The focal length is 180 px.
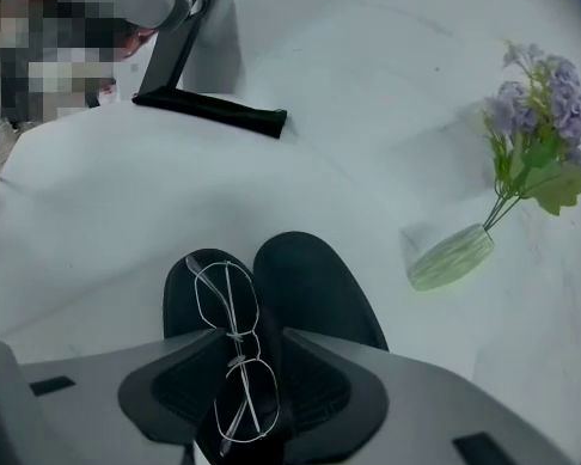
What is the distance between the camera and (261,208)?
219 mm

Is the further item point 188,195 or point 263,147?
point 263,147

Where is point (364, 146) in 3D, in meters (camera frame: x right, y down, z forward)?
(0.137, -0.156, 0.314)

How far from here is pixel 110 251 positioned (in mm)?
115

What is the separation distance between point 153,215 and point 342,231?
23.9cm

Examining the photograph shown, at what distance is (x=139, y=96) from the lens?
25.1cm

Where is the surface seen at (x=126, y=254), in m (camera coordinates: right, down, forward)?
(-0.146, 0.018, 0.121)

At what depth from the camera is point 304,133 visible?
37.8 cm

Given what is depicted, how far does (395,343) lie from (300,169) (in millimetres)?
290

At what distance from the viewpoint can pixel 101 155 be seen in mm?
166

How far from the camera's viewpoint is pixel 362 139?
0.310 metres

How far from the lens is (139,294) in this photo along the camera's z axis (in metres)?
0.108

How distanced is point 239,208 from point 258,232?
0.128 ft

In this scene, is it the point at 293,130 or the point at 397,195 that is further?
the point at 293,130

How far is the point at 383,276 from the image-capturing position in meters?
0.237

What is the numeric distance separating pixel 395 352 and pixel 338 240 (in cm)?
15.3

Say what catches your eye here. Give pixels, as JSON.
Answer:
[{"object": "glasses", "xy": [222, 288]}]

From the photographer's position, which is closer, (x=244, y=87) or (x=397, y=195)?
(x=397, y=195)
